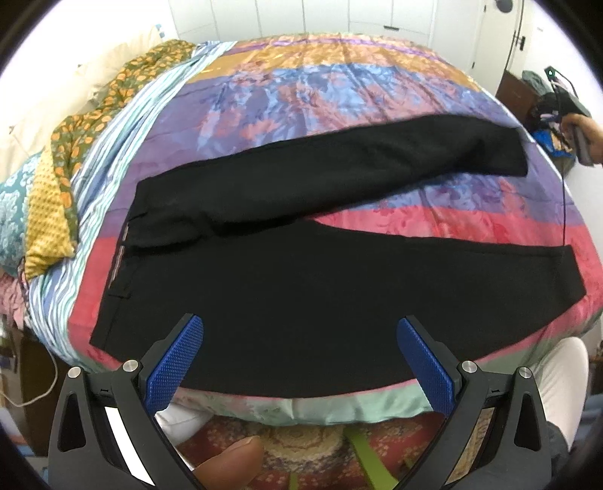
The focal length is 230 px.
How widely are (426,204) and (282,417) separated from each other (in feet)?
1.228

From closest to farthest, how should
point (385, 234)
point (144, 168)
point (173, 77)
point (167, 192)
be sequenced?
point (385, 234), point (167, 192), point (144, 168), point (173, 77)

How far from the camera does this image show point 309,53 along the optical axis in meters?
0.719

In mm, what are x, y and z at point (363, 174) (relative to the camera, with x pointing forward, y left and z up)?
(350, -107, 122)

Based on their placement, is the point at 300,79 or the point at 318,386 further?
the point at 300,79

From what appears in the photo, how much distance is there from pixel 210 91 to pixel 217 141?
13.04 inches

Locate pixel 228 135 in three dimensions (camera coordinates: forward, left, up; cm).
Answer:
(45.6, 15.6, 25.7)

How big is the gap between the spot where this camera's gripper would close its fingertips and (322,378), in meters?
0.141

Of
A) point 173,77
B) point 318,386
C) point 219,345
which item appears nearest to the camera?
point 318,386

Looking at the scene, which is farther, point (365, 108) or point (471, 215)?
point (365, 108)

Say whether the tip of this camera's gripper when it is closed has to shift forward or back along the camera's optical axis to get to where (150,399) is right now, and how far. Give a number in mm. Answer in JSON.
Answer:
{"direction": "back", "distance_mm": 76}

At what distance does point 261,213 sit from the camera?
32.1cm

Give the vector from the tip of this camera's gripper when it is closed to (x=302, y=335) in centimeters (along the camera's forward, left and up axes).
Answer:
(11.6, -0.6, -6.1)

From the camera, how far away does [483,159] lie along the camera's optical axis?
13.26 inches

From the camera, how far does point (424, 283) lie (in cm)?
26.1

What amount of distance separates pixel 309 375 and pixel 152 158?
56.3cm

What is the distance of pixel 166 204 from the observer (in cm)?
35.4

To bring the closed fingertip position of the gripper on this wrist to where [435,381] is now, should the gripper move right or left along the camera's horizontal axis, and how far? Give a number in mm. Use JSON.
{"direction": "right", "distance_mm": 52}

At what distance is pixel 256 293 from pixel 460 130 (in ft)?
1.526

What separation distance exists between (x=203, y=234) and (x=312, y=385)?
0.252m

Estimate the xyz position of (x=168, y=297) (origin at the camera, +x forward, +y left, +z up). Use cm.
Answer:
(28.1, 18.1, -6.7)

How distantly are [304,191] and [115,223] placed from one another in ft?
1.290

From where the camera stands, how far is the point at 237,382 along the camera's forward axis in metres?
0.225

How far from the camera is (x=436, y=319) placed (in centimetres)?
23.6

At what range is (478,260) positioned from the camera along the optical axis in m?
0.266

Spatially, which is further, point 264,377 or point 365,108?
point 365,108

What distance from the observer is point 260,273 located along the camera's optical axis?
0.288 meters
